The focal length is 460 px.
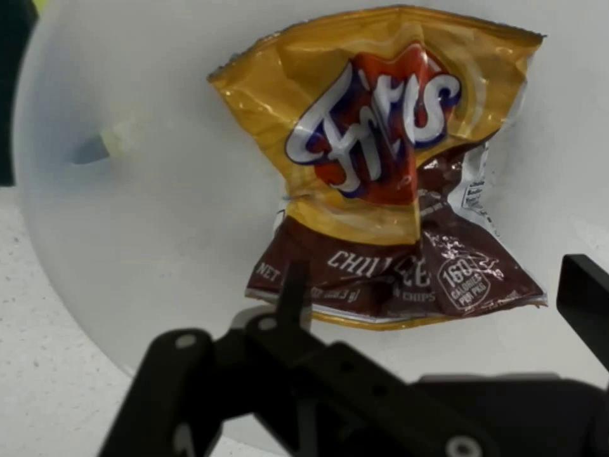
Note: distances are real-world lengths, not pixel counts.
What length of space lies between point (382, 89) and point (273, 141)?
0.142 feet

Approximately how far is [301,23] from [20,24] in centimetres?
10.0

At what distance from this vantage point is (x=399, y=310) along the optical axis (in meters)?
0.177

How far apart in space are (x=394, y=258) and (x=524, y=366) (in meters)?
0.146

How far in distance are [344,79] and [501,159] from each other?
82mm

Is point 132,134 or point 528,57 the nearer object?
point 528,57

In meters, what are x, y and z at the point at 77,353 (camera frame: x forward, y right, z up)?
(0.305, -0.141, -0.078)

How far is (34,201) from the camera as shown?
0.128 metres

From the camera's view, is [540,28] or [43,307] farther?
[43,307]

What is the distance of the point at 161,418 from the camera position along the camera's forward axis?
0.280ft

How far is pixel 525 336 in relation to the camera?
0.248 m

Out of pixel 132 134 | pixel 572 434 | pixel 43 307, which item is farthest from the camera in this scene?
pixel 43 307

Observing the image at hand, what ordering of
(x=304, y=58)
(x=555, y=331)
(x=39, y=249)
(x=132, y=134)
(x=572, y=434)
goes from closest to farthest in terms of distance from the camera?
(x=572, y=434) < (x=39, y=249) < (x=304, y=58) < (x=132, y=134) < (x=555, y=331)

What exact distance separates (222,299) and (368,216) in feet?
0.245

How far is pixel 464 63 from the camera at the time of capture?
0.155 metres

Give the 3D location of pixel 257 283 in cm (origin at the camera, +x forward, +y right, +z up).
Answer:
(17.6, -1.7, -2.0)

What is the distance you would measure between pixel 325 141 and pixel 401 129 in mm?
33

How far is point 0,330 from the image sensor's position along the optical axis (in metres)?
0.302

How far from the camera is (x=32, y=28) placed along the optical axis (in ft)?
0.574

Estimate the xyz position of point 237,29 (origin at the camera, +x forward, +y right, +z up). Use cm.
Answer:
(18.1, -2.5, 7.7)

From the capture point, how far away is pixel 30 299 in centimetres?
28.2

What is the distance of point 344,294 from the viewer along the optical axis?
7.09 inches

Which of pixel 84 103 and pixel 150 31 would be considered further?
pixel 150 31
